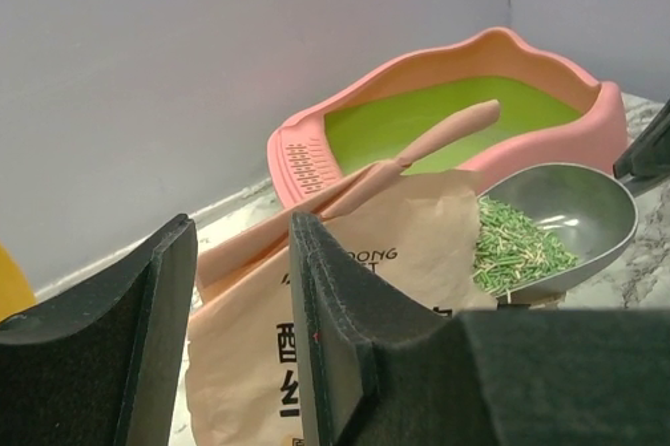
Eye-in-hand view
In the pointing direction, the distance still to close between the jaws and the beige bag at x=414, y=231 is 6.5 cm.
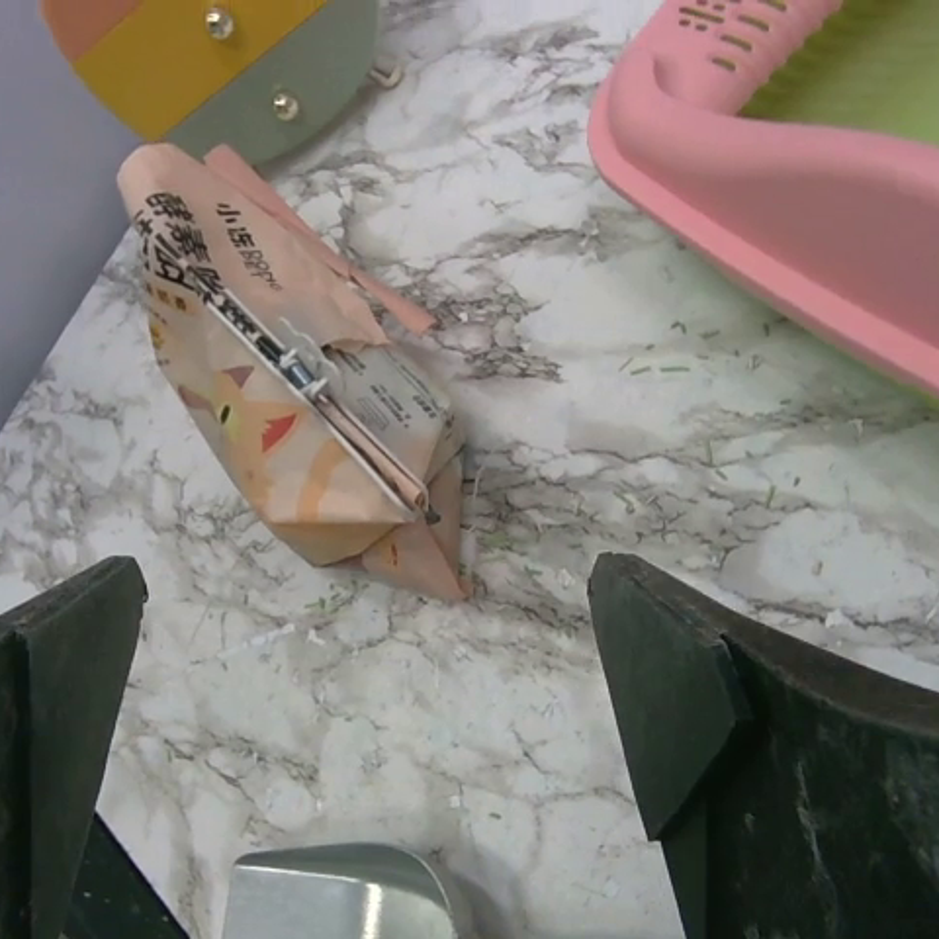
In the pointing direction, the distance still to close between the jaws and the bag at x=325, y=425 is 15.9 cm.
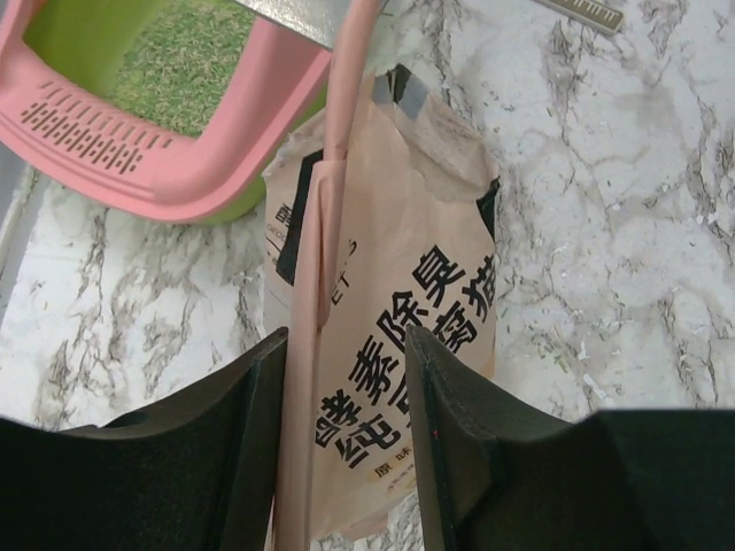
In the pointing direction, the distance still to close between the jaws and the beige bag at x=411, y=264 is 4.6 cm.
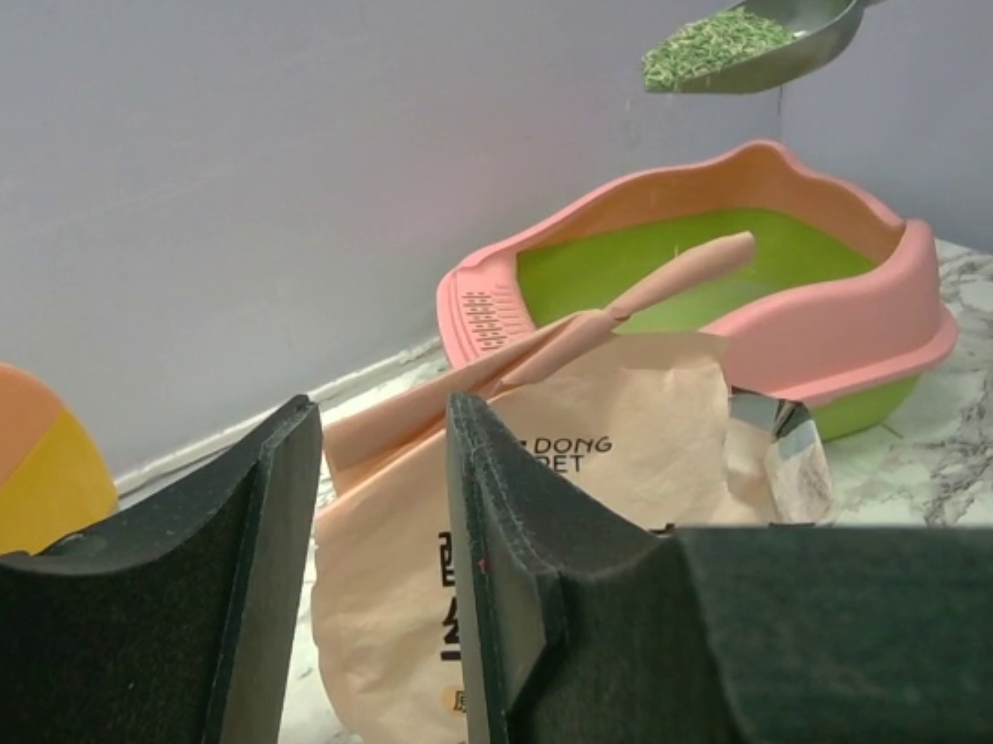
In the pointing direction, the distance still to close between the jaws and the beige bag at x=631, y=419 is 6.4 cm.
